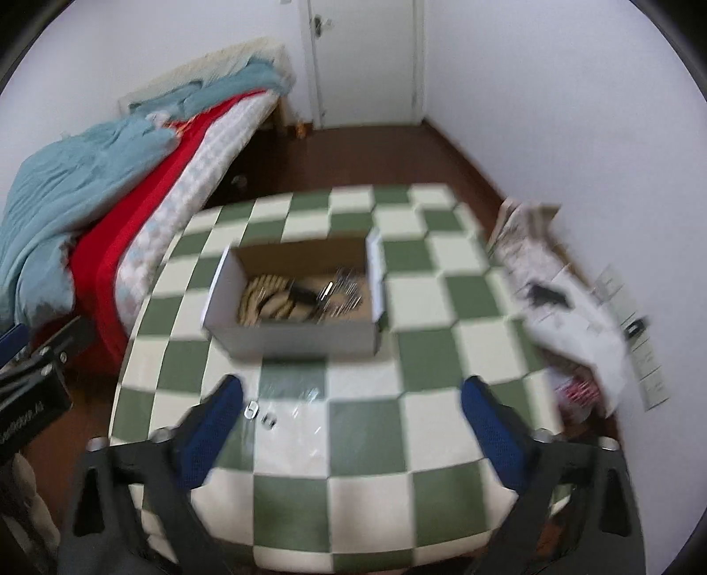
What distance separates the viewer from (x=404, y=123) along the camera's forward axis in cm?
196.7

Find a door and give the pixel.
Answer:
[363,58]

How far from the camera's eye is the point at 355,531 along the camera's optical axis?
0.597ft

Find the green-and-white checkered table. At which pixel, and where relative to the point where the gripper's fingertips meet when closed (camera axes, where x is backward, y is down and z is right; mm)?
(367, 442), offset (-107, 100, 14)

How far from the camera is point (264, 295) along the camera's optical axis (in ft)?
1.14

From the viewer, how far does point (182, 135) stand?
2.792ft

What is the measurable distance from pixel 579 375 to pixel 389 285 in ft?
1.83

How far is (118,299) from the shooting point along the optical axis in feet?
1.20

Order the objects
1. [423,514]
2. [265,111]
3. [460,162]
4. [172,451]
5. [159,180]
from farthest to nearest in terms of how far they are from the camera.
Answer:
[460,162], [265,111], [159,180], [423,514], [172,451]

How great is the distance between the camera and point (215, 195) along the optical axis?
1.39 meters

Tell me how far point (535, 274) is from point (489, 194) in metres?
0.75

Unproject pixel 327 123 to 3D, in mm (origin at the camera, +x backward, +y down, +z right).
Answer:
(-1937, -1489, -204)

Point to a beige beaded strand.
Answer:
(265, 301)

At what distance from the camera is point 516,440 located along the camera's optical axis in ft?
0.21

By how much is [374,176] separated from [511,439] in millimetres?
1508

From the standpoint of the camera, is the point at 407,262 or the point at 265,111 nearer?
the point at 407,262

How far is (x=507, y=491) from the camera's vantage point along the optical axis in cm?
18.8

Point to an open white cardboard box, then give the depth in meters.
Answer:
(292, 341), 0.264 meters

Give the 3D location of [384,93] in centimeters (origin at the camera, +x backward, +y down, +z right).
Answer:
(-173.0, -168.0, 26.1)

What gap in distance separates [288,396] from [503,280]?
1.055 ft

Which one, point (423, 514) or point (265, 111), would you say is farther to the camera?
point (265, 111)
